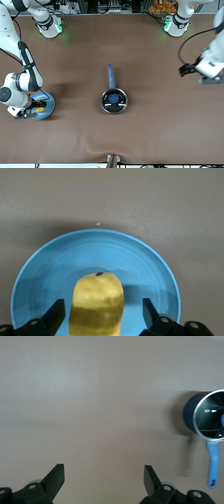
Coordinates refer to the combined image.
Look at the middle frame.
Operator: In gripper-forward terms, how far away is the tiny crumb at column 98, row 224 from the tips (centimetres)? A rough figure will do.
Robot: 1 centimetre
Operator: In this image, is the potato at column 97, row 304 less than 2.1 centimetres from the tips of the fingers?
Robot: no
